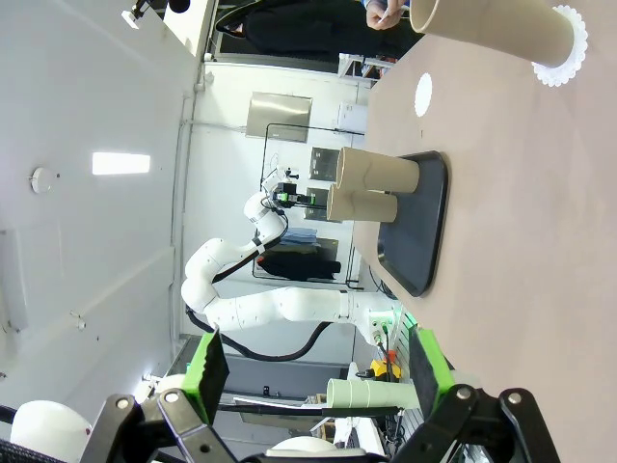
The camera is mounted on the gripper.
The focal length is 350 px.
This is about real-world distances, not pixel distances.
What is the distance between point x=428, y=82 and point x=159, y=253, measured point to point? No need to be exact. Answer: 372 cm
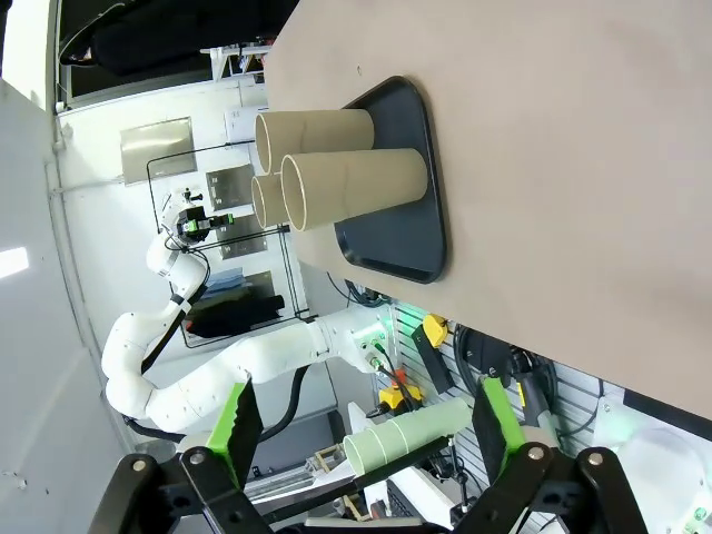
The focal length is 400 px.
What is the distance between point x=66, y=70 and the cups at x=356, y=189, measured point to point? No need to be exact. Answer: 459 cm
